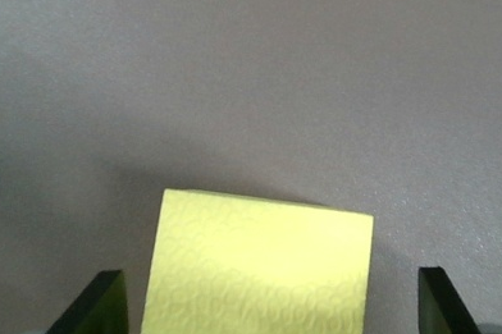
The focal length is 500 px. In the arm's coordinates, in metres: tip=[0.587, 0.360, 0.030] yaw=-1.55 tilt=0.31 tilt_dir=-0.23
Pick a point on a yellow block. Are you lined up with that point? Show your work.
Yellow block: at (256, 292)
Going straight down, the gripper lands at: (273, 275)
Offset right in the picture ≈ -0.005 m
Offset up in the picture ≈ 0.001 m
Picture right, in the arm's axes = (cos(yaw), sin(yaw)) = (cos(-1.55), sin(-1.55)) = (0.021, -1.000)
Picture up, in the arm's axes = (-sin(yaw), cos(yaw)) = (1.000, 0.021)
Move = offset right × picture right + offset up × picture up = -0.005 × (0.021, -1.000) + 0.001 × (1.000, 0.021) = (0.001, 0.005) m
Goal = tip + move = (0.587, 0.360) + (0.001, 0.005) = (0.588, 0.365) m
Length of the move = √(0.001² + 0.005²) = 0.005 m
Lined up (within 0.02 m)? 0.005 < 0.02, so yes
